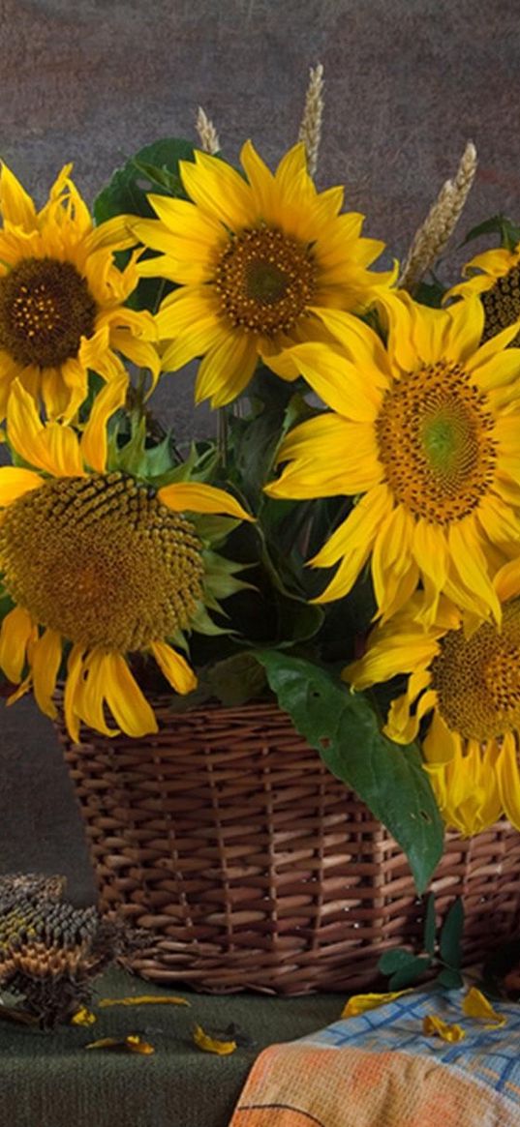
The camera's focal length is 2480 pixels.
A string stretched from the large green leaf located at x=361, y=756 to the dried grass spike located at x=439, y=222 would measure 1.1 feet.
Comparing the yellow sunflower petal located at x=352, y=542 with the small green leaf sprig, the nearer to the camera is the yellow sunflower petal.
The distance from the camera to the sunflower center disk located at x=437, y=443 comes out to 4.9 feet.
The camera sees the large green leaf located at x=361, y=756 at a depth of 5.0 feet.
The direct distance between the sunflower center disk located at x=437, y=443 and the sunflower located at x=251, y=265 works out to 0.6 feet.
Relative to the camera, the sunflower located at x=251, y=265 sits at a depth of 5.1 feet.
